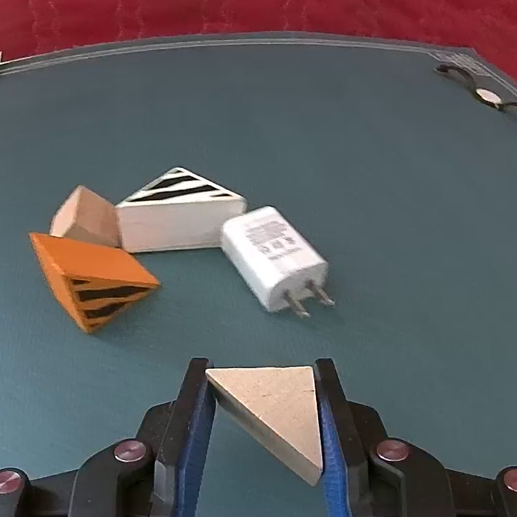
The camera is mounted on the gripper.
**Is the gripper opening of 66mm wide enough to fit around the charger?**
yep

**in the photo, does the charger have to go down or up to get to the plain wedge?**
down

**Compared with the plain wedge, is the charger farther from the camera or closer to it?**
farther

